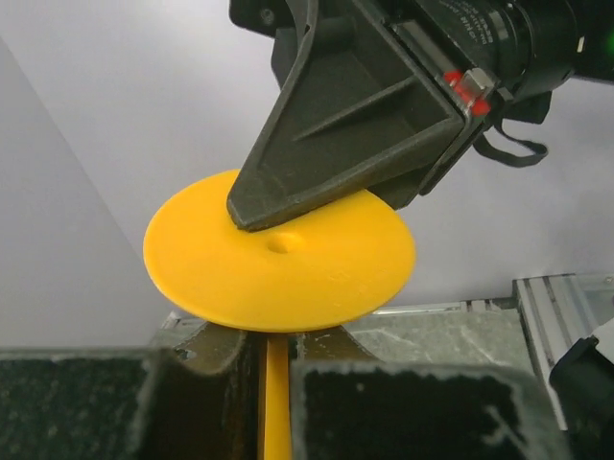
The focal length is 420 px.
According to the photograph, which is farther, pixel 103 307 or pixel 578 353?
pixel 103 307

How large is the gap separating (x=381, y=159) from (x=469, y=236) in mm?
594

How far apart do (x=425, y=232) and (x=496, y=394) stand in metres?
0.673

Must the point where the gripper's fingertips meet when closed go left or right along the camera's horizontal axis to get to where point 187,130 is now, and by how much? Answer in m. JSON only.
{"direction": "left", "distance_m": 0.183}

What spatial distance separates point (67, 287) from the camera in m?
0.697

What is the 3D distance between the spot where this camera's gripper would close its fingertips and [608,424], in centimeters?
38.5

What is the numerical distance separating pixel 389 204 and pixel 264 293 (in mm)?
83

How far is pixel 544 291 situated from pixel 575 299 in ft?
0.142

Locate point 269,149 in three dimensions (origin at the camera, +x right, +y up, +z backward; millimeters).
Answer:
(-12, 25, -128)

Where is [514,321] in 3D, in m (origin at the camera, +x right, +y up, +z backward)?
(0.321, -0.142, -0.638)

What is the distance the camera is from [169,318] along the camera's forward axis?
917 mm

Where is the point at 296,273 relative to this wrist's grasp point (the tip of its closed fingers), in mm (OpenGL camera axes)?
(5, 7, 44)

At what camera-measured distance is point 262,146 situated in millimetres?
127

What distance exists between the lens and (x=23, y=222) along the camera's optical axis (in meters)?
0.636

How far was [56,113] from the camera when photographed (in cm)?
69.3

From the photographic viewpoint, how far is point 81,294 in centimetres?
71.9

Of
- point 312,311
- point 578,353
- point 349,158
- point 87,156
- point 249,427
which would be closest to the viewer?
point 249,427

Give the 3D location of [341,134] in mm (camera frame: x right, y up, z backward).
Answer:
(11, 31, -136)

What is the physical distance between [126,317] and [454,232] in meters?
0.634

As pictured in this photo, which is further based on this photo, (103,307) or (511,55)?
(103,307)

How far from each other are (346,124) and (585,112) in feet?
1.750

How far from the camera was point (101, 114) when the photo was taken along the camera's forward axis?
2.220 feet

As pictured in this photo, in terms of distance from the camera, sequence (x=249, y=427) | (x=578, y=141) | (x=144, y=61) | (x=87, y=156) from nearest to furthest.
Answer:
(x=249, y=427) < (x=578, y=141) < (x=144, y=61) < (x=87, y=156)

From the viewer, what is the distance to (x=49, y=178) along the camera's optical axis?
2.247ft

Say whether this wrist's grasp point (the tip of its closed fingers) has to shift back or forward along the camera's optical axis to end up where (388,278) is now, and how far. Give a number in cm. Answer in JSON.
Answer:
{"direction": "back", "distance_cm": 4.5}

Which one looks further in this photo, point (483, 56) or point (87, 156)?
point (87, 156)

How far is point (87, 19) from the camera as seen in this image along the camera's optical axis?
0.590 m
